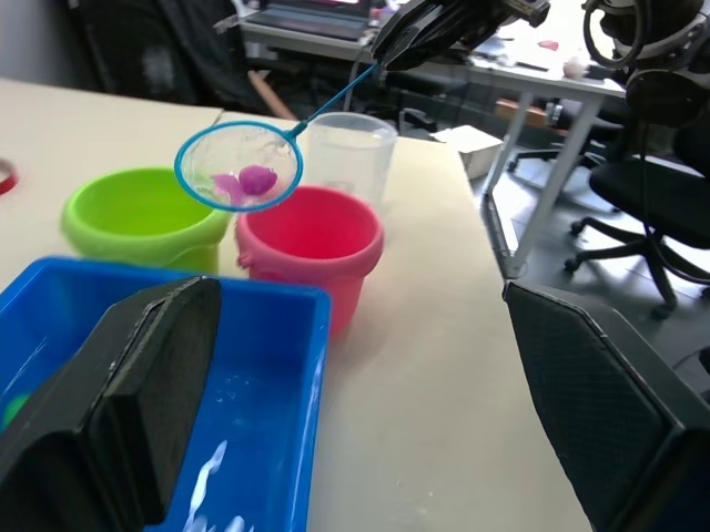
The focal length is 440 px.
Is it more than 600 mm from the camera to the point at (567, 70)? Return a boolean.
True
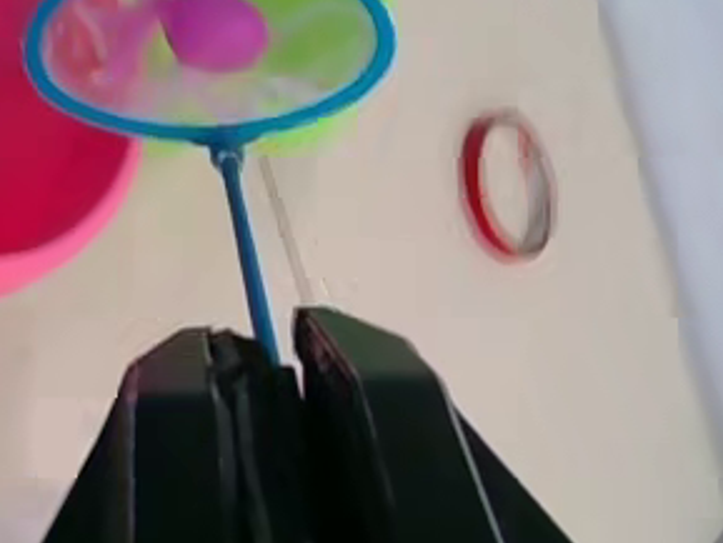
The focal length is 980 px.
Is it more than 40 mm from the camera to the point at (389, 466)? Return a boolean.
True
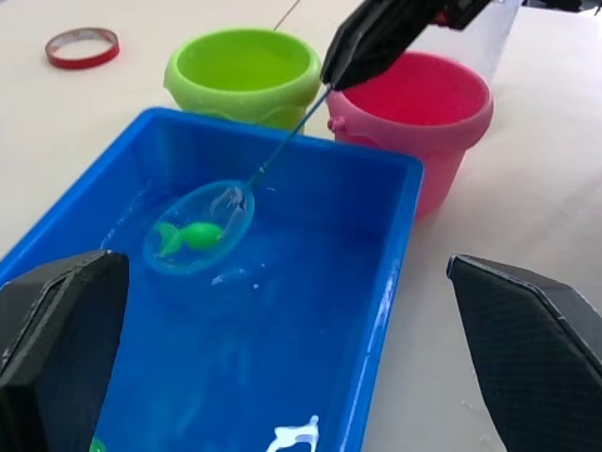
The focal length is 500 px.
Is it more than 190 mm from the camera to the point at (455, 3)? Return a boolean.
True
